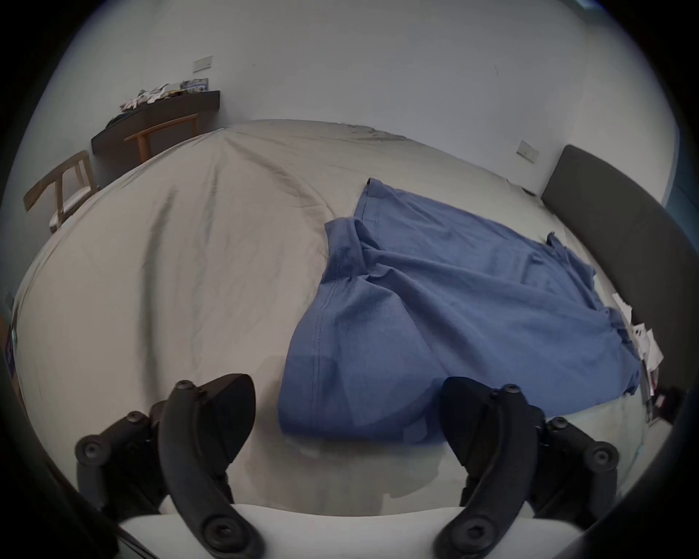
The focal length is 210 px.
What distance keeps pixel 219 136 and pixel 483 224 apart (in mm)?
899

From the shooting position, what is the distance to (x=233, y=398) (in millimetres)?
74

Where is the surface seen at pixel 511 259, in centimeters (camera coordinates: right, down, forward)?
(24.1, -3.2, 24.8)

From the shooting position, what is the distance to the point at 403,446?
9.9 centimetres

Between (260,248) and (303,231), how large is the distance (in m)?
0.050

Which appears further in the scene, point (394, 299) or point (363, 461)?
point (394, 299)

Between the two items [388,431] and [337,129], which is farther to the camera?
[337,129]

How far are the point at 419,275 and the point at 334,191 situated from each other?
0.184 metres

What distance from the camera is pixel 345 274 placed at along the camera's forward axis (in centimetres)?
17.0

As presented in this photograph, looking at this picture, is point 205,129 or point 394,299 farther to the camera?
point 205,129

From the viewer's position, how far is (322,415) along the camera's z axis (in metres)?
0.097

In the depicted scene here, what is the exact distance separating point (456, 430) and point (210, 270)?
20.9 centimetres

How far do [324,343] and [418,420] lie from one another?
0.255ft

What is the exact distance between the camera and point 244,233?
0.196 metres

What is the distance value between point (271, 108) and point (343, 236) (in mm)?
1315

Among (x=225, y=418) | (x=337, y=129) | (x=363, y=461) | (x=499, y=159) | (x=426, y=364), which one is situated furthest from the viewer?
(x=499, y=159)

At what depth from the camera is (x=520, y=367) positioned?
0.452 ft

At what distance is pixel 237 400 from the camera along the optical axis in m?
0.077

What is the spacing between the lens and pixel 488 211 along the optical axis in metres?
0.389

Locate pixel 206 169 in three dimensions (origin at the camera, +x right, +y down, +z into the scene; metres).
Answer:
(-0.288, -0.225, 0.314)

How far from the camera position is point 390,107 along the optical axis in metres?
0.858

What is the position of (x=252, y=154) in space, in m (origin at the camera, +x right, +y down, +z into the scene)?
(-0.222, -0.289, 0.385)

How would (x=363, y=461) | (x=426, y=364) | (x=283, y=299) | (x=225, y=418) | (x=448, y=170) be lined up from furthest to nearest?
(x=448, y=170)
(x=283, y=299)
(x=426, y=364)
(x=363, y=461)
(x=225, y=418)
